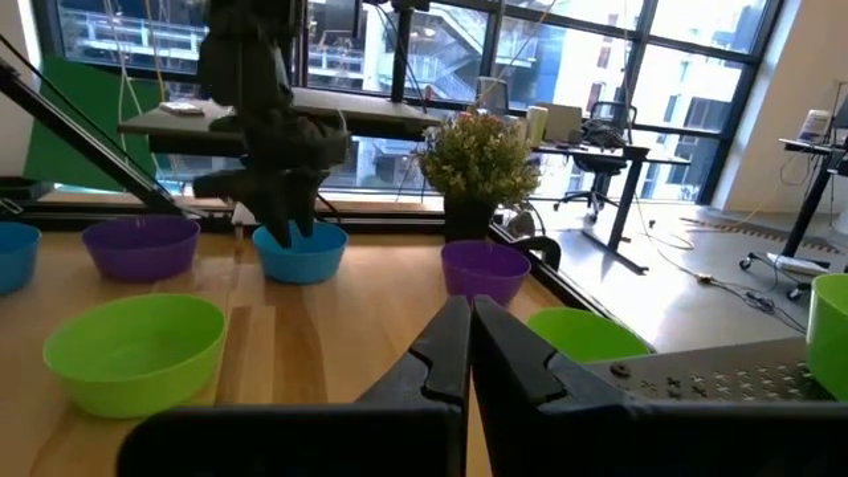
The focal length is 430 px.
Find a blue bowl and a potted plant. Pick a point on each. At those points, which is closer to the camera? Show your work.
Blue bowl: at (305, 264), depth ≈ 51.9 cm
Potted plant: at (472, 154), depth ≈ 61.2 cm
Depths: 51.9 < 61.2
Answer: blue bowl
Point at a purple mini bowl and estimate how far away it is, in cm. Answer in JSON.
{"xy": [146, 239], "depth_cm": 55.2}
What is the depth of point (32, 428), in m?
0.292
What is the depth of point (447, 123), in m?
0.641
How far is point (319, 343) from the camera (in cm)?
42.5
